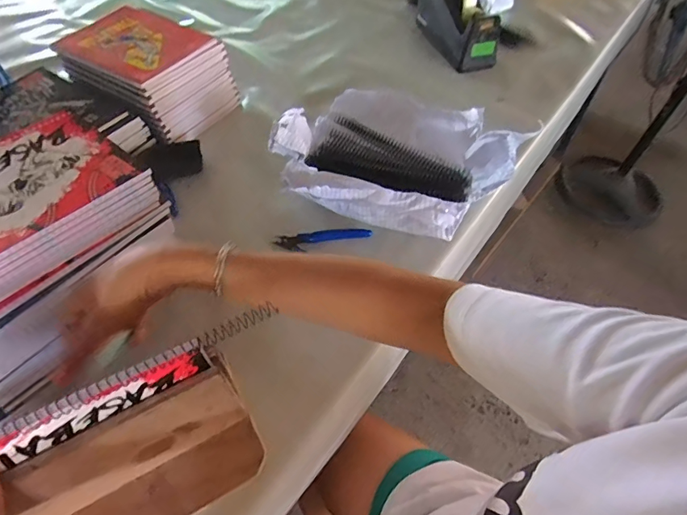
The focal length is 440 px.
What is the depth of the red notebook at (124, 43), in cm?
63.5
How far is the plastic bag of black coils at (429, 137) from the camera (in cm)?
63.2
